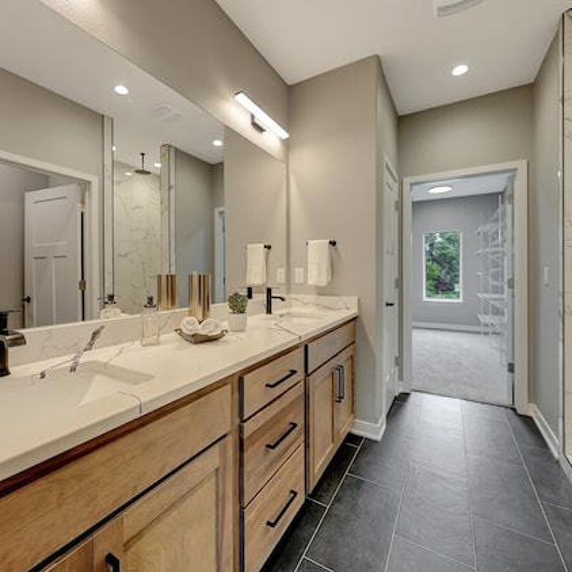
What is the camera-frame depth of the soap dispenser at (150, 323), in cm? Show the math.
Edges: (150, 295), (150, 345)
Physical size across the line of sight ≈ 20.4 cm
Size in the image = 345 - 295 = 50 px
Focal length ≈ 320 px
Depth = focal length · physical size / size in the image = 320 · 20.4 / 50 = 130.6 cm
